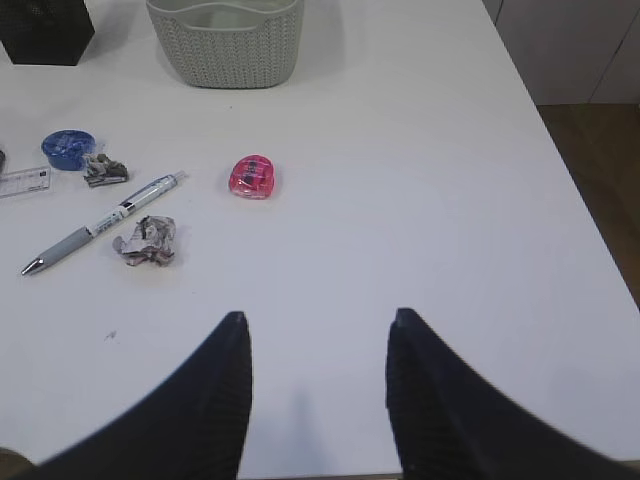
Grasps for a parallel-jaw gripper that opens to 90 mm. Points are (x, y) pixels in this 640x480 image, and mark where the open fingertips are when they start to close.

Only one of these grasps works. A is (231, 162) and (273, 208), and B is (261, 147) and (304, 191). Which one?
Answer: A

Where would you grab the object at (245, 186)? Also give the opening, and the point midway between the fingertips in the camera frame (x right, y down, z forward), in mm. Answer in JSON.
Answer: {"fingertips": [[216, 185], [286, 177]], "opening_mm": 63, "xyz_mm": [-63, -36, 439]}

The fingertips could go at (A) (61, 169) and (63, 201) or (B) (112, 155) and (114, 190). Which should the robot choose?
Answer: B

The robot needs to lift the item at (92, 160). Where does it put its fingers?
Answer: [[104, 198], [108, 150]]

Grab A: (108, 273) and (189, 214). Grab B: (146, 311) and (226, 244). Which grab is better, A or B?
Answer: A

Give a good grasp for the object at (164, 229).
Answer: [[107, 259], [191, 227]]

